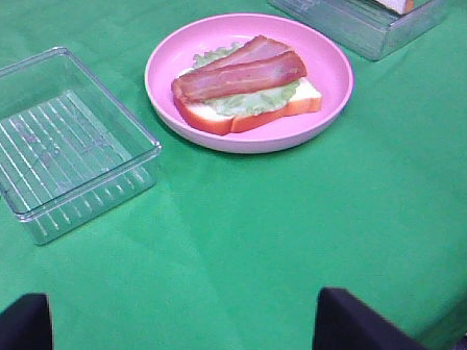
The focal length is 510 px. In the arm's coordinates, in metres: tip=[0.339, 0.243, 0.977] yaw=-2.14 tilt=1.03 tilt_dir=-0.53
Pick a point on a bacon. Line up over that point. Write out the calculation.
Bacon: pixel (280, 69)
Spot straight below the gripper: below the picture
Gap right in the picture ≈ 0.095 m
Gap up in the picture ≈ 0.372 m
Picture right, in the arm's axes = (cos(yaw), sin(yaw)) = (cos(-2.14), sin(-2.14)) = (-0.539, -0.842)
Picture up, in the arm's axes = (-sin(yaw), cos(yaw)) = (0.842, -0.539)
Move = gap right × picture right + gap up × picture up = 0.095 × (-0.539, -0.842) + 0.372 × (0.842, -0.539) = (0.262, -0.280) m
Goal = tip + move = (0.339, 0.243) + (0.262, -0.280) = (0.601, -0.037) m
Distance to move = √(0.262² + (-0.280)²) = 0.383 m
Lined up already (within 0.02 m)? 0.383 ≥ 0.02, so no
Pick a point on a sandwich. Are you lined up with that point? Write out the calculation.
Sandwich: pixel (237, 89)
Spot straight below the gripper: below the picture
Gap right in the picture ≈ 0.049 m
Gap up in the picture ≈ 0.348 m
Picture right, in the arm's axes = (cos(yaw), sin(yaw)) = (cos(-2.14), sin(-2.14)) = (-0.539, -0.842)
Picture up, in the arm's axes = (-sin(yaw), cos(yaw)) = (0.842, -0.539)
Move = gap right × picture right + gap up × picture up = 0.049 × (-0.539, -0.842) + 0.348 × (0.842, -0.539) = (0.267, -0.229) m
Goal = tip + move = (0.339, 0.243) + (0.267, -0.229) = (0.606, 0.014) m
Distance to move = √(0.267² + (-0.229)²) = 0.352 m
Lined up (within 0.02 m)? 0.352 ≥ 0.02, so no
